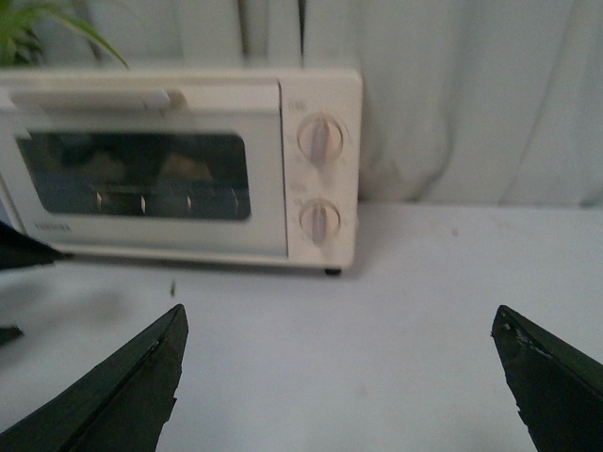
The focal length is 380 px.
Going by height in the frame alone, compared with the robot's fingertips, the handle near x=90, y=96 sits higher.
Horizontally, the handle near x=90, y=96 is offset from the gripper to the left.
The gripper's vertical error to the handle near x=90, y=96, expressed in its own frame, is 1.3 cm up.
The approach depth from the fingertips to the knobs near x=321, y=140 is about 21.8 cm.
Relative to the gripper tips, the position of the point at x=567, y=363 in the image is lower.
